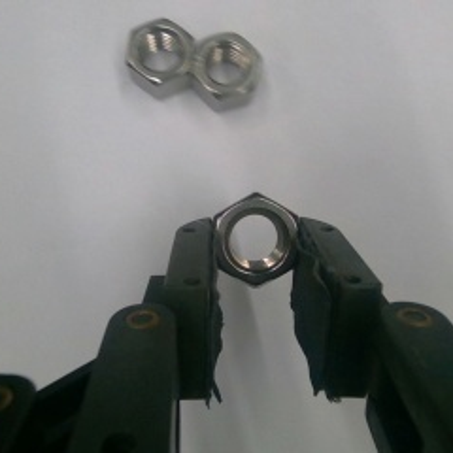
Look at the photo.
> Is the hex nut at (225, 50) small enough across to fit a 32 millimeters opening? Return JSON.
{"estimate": true}
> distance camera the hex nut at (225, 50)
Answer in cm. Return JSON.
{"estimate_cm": 13.6}
